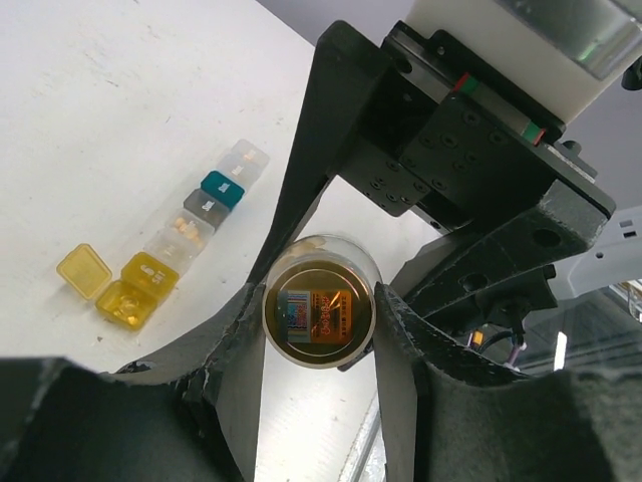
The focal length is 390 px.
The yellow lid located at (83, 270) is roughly 1.1 in across.
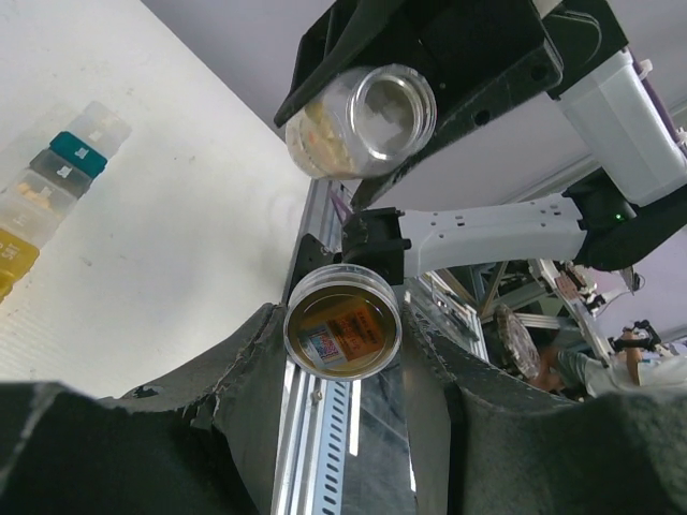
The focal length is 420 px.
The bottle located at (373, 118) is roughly 1.9 in across.
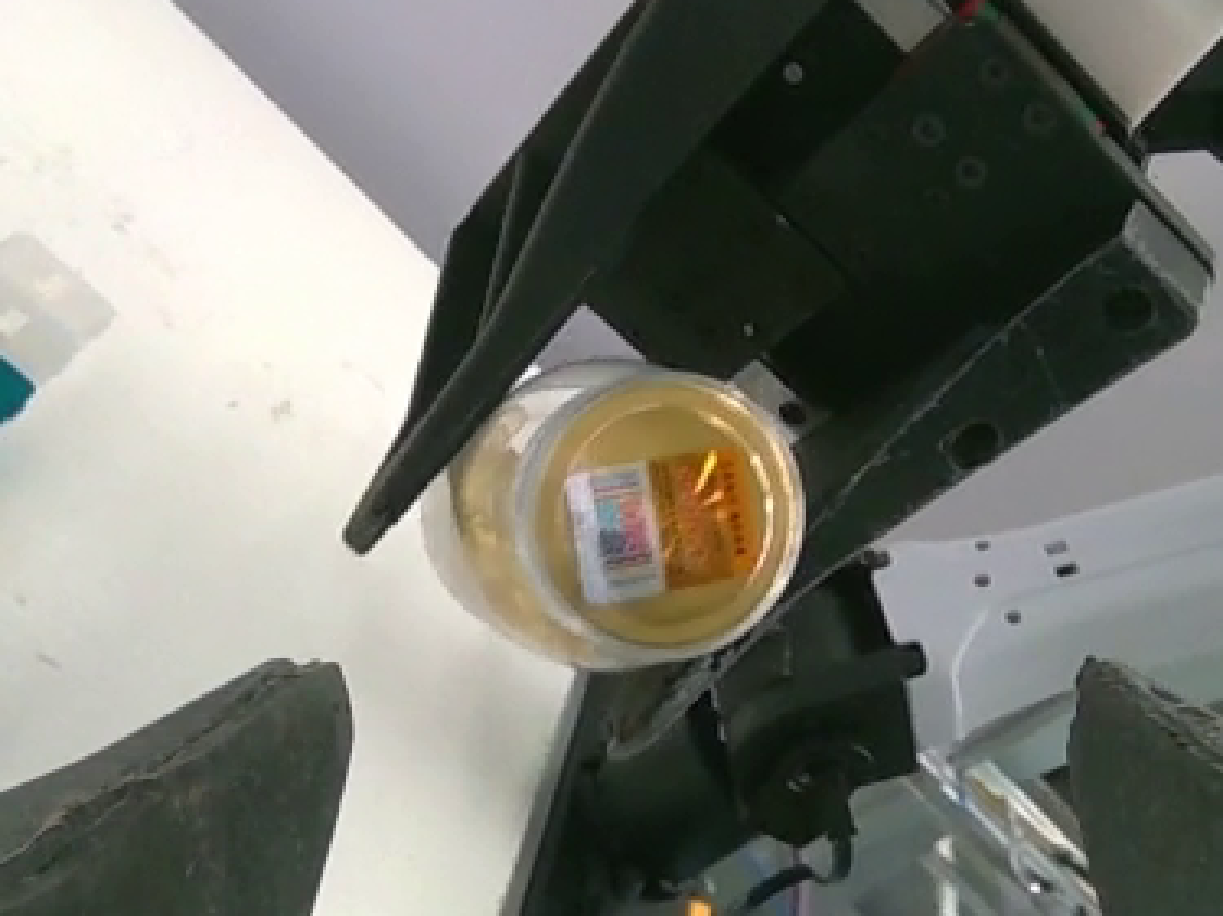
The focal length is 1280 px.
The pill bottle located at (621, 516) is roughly 2.0 in across.
